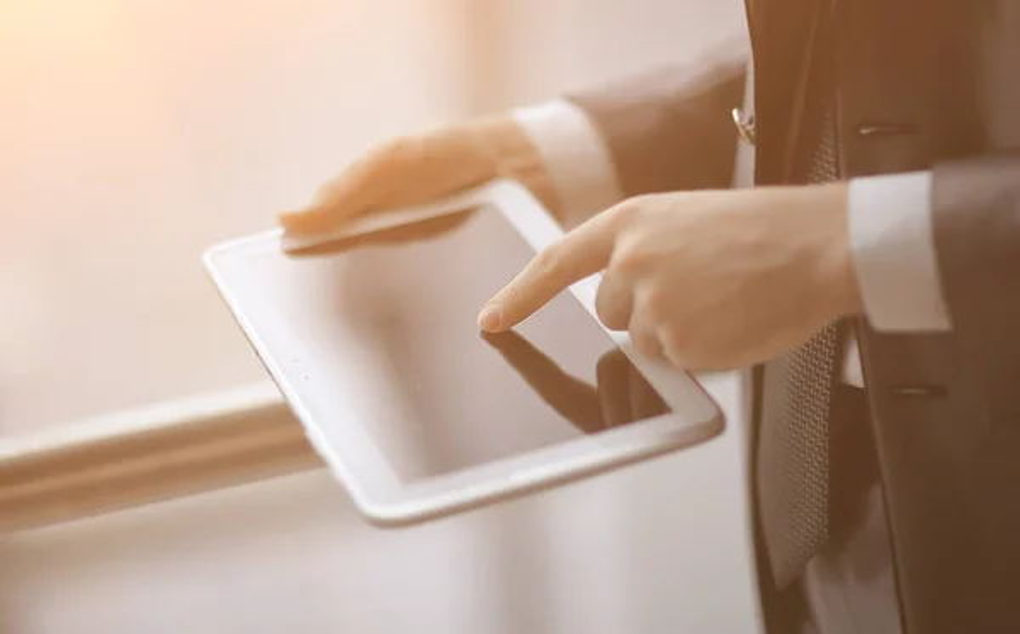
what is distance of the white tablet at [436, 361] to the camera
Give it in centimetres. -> around 92.4cm
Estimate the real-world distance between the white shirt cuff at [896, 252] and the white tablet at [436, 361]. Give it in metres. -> around 0.281m
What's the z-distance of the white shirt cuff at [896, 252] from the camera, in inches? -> around 28.9in
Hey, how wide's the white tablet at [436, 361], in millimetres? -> around 186mm
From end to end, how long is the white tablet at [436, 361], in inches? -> around 10.9in
